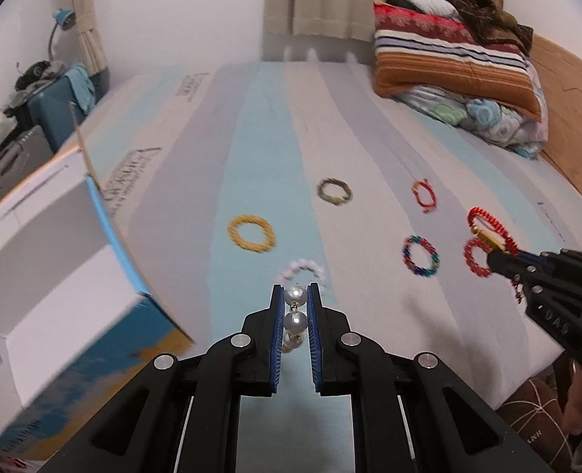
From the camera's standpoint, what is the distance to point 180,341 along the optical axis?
0.215 meters

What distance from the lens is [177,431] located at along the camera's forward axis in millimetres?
48

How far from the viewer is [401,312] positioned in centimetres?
27.2

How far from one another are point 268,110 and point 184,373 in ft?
2.326

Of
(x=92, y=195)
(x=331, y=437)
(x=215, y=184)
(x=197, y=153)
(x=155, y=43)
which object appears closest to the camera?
(x=331, y=437)

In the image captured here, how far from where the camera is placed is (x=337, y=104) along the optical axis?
0.704 metres

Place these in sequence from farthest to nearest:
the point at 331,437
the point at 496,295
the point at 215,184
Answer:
1. the point at 215,184
2. the point at 496,295
3. the point at 331,437

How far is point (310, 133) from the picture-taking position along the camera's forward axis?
557 mm

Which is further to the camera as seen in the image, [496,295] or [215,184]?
[215,184]

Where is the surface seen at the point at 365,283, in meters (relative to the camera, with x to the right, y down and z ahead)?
(0.092, 0.059, 0.298)

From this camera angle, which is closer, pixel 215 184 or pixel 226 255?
pixel 226 255

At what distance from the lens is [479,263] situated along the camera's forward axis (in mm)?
319

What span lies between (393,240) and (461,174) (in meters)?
0.336

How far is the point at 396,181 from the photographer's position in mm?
441

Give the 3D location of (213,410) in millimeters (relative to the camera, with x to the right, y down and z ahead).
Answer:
(-18, 40, 46)

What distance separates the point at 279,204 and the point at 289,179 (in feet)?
0.228

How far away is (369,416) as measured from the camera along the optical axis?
4.4 centimetres

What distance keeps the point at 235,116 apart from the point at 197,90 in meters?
0.330

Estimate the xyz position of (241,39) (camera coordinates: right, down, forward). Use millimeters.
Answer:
(-236, -918, 877)

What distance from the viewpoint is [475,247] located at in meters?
0.339

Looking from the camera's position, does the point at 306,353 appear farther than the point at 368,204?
No

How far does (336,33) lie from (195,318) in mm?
1154

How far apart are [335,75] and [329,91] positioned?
0.196 meters
